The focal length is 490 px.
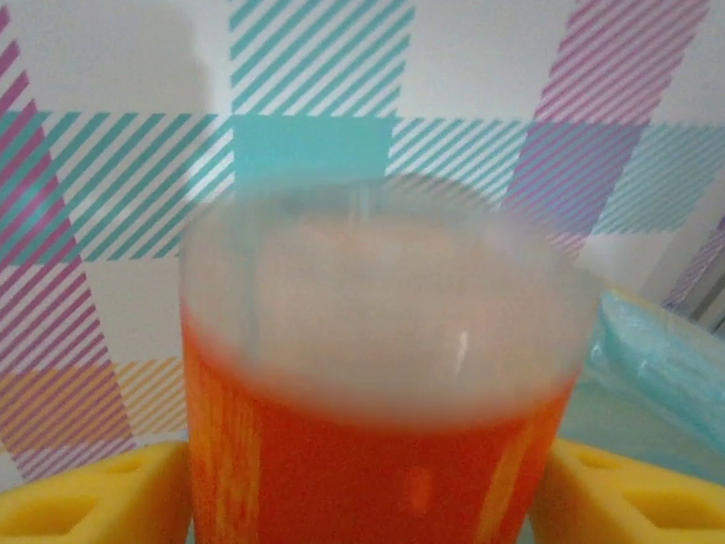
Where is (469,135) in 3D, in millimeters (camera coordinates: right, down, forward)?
(63, -81, 289)

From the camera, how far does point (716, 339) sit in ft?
0.654

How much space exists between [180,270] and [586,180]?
0.275 metres

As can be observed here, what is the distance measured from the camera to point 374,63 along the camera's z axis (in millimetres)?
247

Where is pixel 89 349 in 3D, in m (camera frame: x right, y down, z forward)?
(-0.181, 0.051, 0.313)

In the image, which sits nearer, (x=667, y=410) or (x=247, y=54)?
(x=667, y=410)

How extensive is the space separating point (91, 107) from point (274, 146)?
3.47 inches

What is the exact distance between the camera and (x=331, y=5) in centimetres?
22.5

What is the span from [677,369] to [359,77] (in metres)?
0.198

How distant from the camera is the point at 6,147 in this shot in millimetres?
224

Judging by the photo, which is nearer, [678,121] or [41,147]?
[41,147]

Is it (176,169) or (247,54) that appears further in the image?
(176,169)

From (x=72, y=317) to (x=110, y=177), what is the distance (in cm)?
10.4

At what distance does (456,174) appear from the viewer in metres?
0.305

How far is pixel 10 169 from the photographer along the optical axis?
0.756 ft

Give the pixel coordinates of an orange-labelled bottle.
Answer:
[375, 394]

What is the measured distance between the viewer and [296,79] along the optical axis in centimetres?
24.2

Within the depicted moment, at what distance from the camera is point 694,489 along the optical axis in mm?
70
